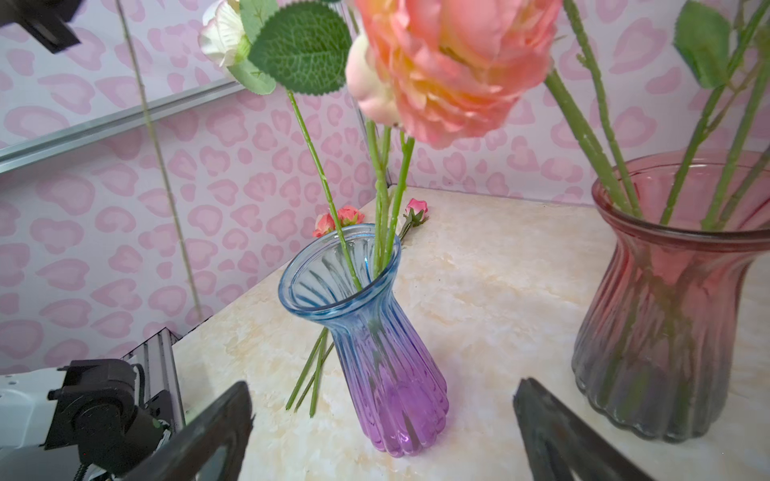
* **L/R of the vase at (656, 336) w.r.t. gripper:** Right
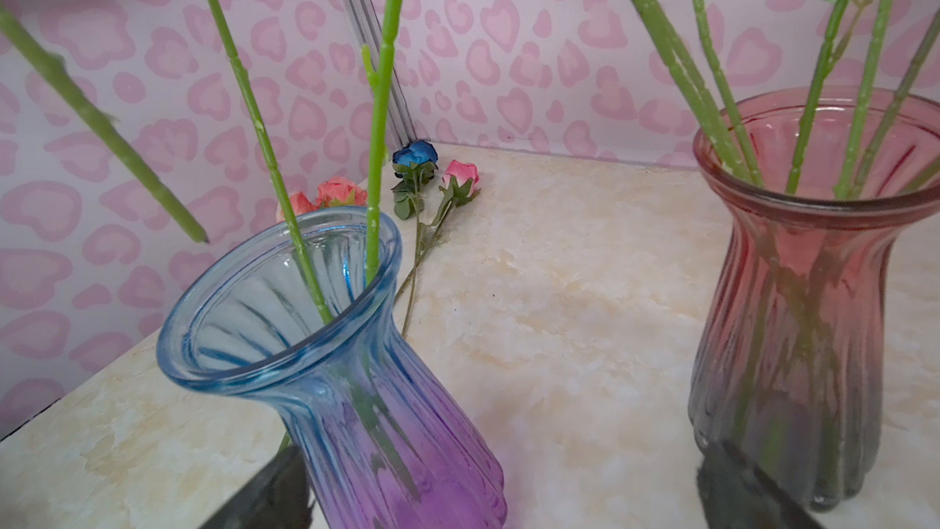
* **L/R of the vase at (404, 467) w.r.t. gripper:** Left
